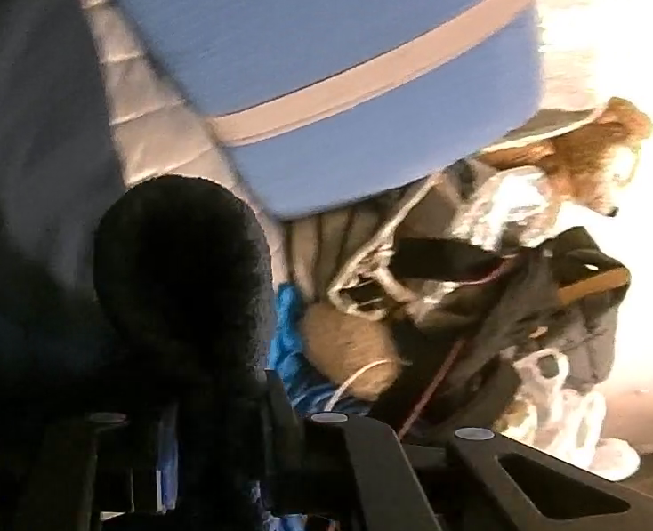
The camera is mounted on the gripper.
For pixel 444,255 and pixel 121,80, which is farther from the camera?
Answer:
Pixel 444,255 is the farther one.
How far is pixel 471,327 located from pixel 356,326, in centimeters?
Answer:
It's about 14.7 centimetres.
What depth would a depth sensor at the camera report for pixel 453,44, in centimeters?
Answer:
That's 54.8 centimetres.
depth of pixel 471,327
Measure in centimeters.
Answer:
I'd estimate 77.1 centimetres.
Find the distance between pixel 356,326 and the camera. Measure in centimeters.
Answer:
The depth is 72.2 centimetres.
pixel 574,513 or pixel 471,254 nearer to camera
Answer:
Going with pixel 574,513.
